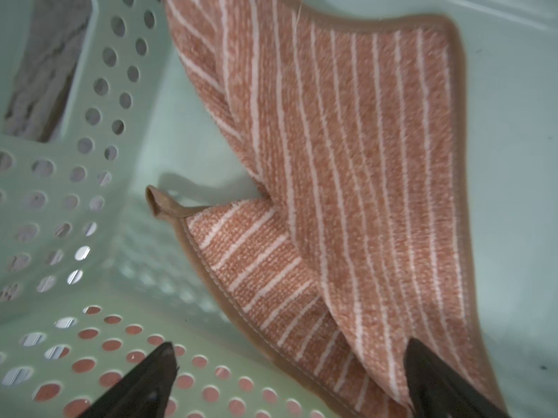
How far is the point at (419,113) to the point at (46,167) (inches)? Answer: 7.9
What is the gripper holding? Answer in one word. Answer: Nothing
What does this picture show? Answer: A reddish-brown cloth with white stripes and a brown border lies in a pale green plastic basket with round holes, with dark gripper tips at the bottom edge.
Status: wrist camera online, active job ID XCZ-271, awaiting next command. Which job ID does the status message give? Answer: The active job ID is XCZ-271.
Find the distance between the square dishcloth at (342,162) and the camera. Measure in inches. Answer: 5.5
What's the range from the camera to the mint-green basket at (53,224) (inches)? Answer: 5.2
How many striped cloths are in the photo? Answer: Just one
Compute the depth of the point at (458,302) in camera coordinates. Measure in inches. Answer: 5.3
